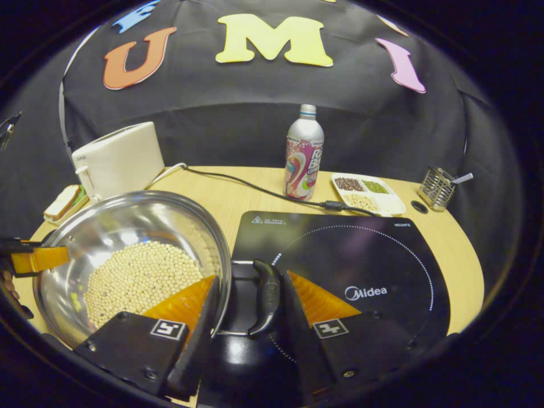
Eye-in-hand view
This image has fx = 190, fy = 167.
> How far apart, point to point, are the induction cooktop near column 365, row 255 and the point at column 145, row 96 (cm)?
71.3 centimetres.
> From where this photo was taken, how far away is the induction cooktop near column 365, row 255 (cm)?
18.3 centimetres.
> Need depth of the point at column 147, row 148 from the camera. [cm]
35.3 centimetres.
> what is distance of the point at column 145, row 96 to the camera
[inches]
14.8 inches.
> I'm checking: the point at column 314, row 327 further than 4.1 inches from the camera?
No.
